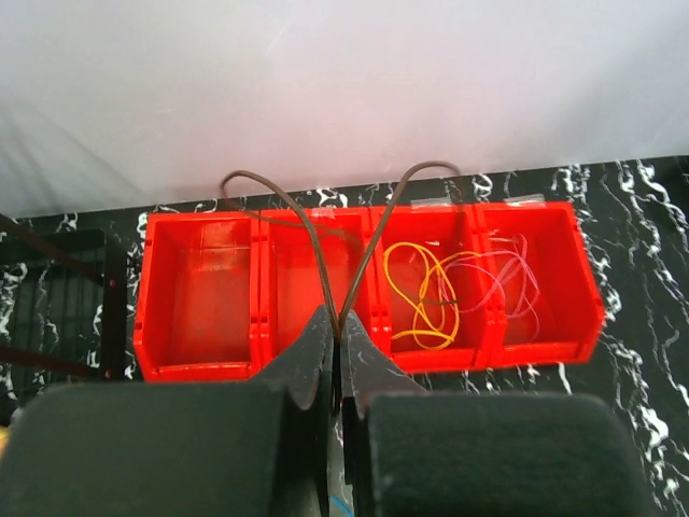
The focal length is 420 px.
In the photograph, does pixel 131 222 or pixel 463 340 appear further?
pixel 131 222

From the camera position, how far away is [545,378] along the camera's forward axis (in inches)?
19.37

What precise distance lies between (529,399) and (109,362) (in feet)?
1.522

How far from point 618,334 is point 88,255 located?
65.3 cm

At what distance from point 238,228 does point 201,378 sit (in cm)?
16.6

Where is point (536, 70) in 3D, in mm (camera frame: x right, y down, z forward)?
(189, -190, 412)

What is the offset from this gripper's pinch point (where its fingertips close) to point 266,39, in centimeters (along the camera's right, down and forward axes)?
(-6.1, -19.7, 18.2)

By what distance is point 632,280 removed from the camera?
54.5cm

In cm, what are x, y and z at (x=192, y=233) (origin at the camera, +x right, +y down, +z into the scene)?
(-17.5, -3.3, 47.6)

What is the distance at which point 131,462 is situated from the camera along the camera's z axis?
1.18 inches

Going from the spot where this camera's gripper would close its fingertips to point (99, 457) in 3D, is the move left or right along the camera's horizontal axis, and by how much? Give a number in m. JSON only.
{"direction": "left", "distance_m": 0.016}

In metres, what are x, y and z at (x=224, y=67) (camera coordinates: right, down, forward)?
(-0.102, -0.164, 0.351)

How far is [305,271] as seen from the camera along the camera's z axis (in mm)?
518

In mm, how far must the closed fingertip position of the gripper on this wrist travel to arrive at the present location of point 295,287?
366

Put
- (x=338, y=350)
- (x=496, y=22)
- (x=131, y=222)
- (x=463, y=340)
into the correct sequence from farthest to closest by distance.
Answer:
(x=131, y=222), (x=463, y=340), (x=496, y=22), (x=338, y=350)

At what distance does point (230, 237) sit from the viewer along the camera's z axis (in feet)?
1.613

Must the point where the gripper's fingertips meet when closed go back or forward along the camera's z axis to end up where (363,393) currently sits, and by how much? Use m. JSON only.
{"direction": "back", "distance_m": 0.075}

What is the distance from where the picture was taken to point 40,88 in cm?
34.3

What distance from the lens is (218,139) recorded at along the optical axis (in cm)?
43.8

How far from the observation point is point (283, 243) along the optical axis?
519 mm

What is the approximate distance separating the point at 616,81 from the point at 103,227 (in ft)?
2.033

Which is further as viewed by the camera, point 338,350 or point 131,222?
point 131,222

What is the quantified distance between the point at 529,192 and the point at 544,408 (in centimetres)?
61.2

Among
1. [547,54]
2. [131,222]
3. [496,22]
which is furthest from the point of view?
[131,222]

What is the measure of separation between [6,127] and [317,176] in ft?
1.025

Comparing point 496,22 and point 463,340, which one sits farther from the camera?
point 463,340

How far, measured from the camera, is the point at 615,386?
0.494 metres
